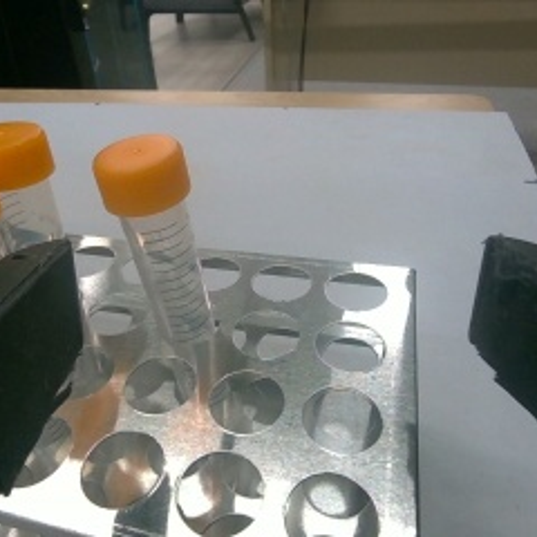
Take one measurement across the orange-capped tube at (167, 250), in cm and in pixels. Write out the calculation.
Physical span: about 5.8 cm
Endpoints: (130, 139), (197, 339)
Span in pixels = sqrt((197 - 130)^2 + (339 - 139)^2) = 211 px
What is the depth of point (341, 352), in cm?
13.6
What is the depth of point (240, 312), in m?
0.147
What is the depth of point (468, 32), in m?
1.386
